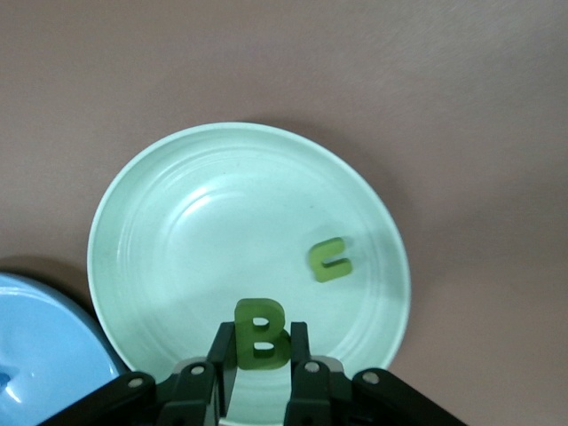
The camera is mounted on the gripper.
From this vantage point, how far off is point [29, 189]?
about 24.7 cm
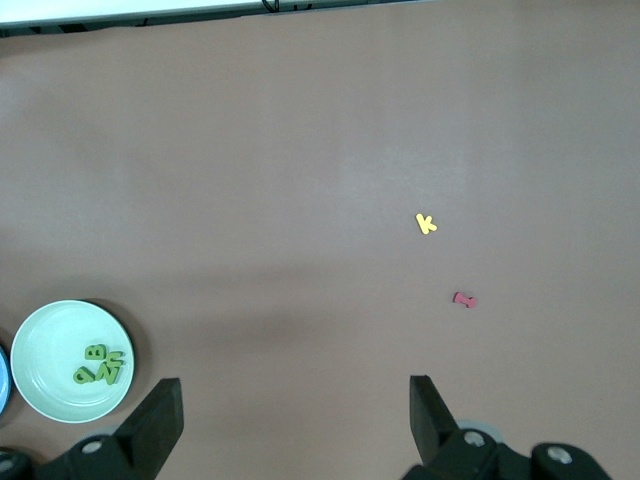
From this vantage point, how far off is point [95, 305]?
about 63.2 cm
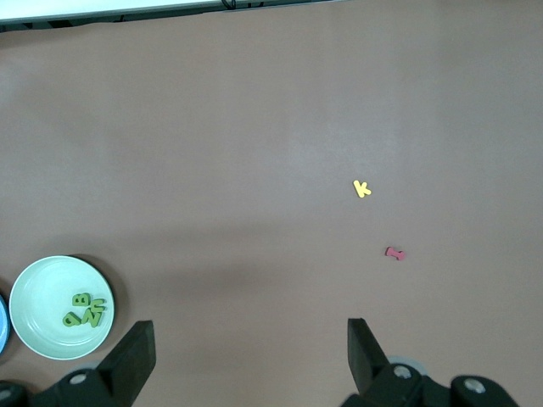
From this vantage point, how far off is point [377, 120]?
about 59.9 cm
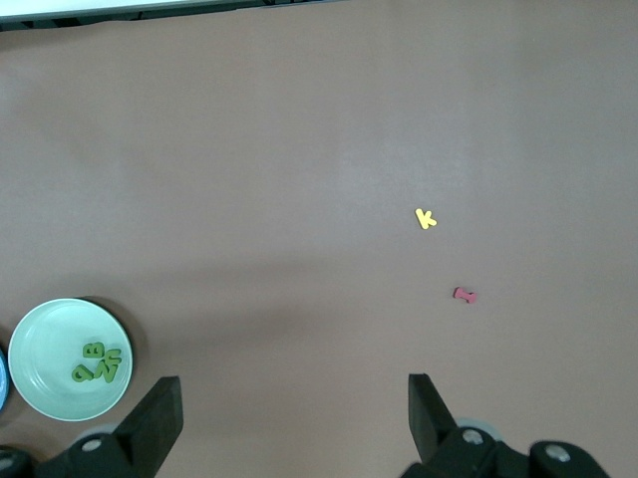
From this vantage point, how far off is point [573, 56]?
about 57.8 cm
